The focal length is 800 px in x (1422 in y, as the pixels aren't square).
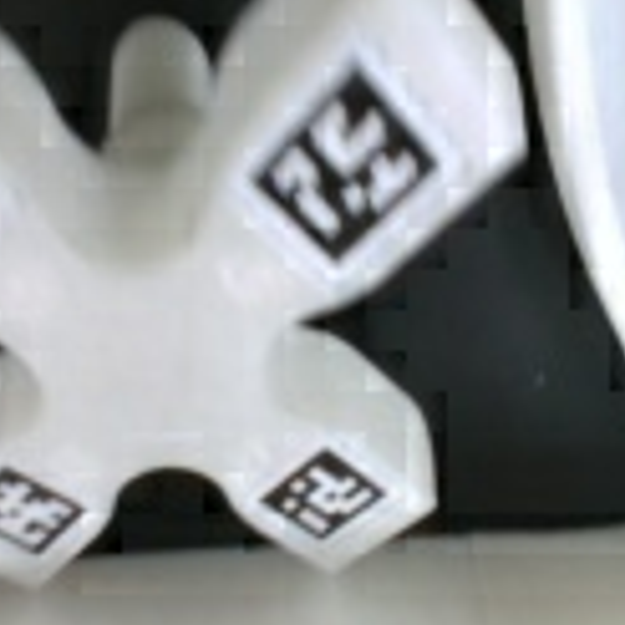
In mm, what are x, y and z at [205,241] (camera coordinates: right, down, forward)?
(-16, -6, 120)

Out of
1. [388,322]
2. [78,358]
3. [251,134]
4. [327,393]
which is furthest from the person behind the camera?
[388,322]

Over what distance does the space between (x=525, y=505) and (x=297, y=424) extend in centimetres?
7.2

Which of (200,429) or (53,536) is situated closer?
(200,429)

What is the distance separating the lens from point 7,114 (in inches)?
4.34

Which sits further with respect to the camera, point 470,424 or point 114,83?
point 470,424

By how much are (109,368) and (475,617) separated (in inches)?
3.67

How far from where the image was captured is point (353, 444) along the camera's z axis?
0.158m

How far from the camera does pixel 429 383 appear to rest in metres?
0.186

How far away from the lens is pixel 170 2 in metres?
0.160

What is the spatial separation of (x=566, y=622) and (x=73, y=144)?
0.126 metres

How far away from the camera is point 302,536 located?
17.8cm

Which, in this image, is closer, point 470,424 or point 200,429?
point 200,429

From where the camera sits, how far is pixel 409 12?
0.100m

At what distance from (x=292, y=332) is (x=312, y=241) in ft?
0.111

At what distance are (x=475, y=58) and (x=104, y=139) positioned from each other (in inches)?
3.48

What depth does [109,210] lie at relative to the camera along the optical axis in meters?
0.124

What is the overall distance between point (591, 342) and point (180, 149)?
10.2 cm

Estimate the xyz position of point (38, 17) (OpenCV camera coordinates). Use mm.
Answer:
(-55, -33, 160)

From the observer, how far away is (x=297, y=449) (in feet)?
0.513

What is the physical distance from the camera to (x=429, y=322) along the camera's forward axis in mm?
182

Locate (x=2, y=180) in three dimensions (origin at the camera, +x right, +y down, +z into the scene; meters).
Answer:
(-0.043, -0.010, 0.110)

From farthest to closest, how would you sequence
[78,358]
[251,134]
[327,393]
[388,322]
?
[388,322] → [327,393] → [78,358] → [251,134]
